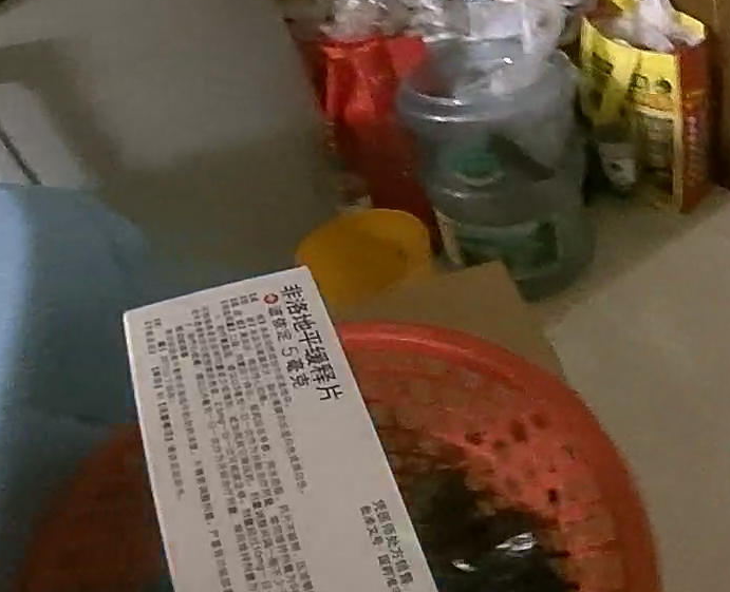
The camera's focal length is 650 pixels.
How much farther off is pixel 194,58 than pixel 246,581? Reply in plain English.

Roughly 80.1 centimeters.

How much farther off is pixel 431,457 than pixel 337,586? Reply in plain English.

Roughly 19.1 centimeters.

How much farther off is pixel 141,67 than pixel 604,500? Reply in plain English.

Roughly 66.4 centimeters.

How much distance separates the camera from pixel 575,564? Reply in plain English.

About 22.0 centimeters.

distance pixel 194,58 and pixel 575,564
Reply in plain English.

I get 88.4 centimeters.

